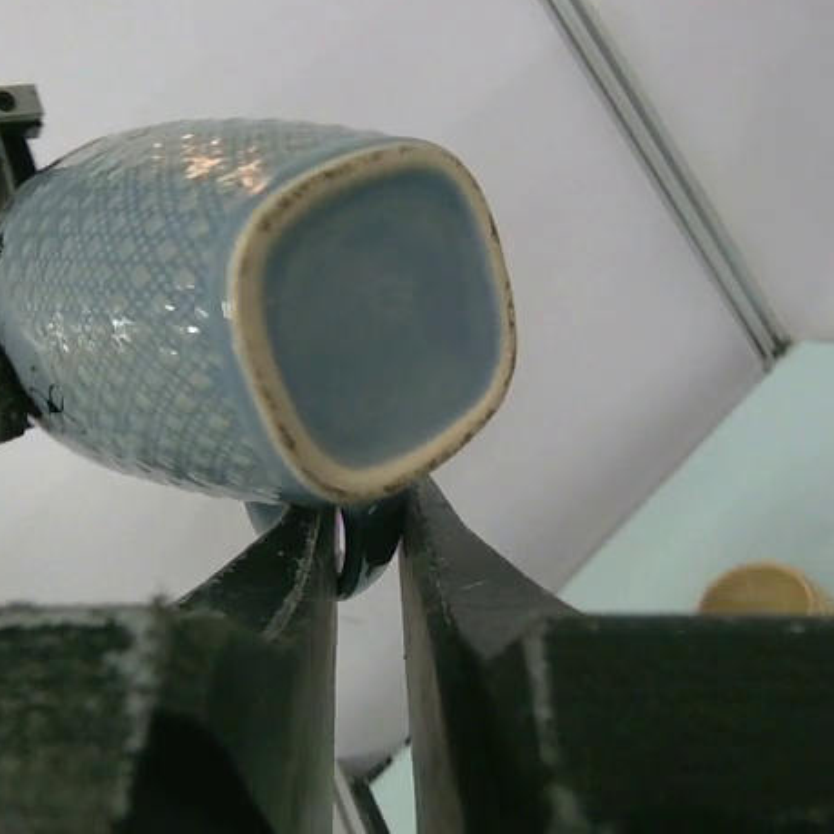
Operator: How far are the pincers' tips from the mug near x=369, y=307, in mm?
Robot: 63
